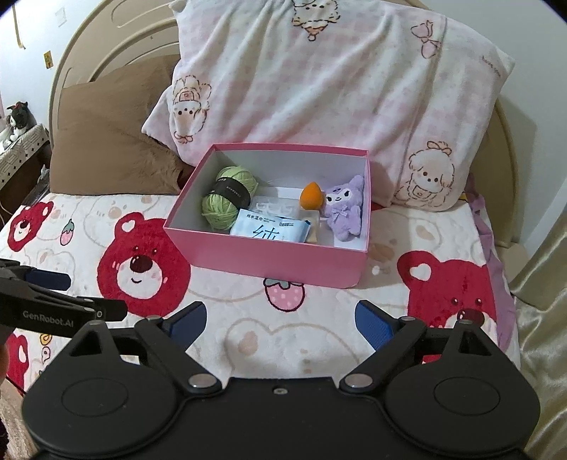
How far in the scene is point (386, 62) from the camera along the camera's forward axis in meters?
0.329

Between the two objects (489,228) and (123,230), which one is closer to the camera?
(489,228)

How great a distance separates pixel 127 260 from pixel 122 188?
218mm

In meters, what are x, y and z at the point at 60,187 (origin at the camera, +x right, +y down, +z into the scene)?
(-0.710, -0.188, 0.615)

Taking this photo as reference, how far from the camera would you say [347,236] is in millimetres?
432

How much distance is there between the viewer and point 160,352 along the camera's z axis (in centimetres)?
6.7

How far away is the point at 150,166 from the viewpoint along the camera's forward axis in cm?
52.0

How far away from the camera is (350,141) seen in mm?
437

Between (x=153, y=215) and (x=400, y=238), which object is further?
(x=153, y=215)

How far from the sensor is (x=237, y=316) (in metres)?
0.385

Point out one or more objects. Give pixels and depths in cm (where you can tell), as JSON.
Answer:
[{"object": "pink pillow", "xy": [337, 81], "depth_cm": 37.5}, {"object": "side shelf", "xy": [21, 153]}, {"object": "brown pillow", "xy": [106, 142], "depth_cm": 52.5}, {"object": "curved headboard", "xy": [99, 42]}]

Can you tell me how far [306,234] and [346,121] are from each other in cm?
21.5

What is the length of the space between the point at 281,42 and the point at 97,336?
47.6 centimetres

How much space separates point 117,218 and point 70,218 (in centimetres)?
19.4

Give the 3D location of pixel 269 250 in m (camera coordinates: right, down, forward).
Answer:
(-0.015, 0.006, 0.344)

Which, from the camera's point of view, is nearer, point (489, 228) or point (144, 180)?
point (489, 228)

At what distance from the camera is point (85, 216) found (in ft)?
1.809

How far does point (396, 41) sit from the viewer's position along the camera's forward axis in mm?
300
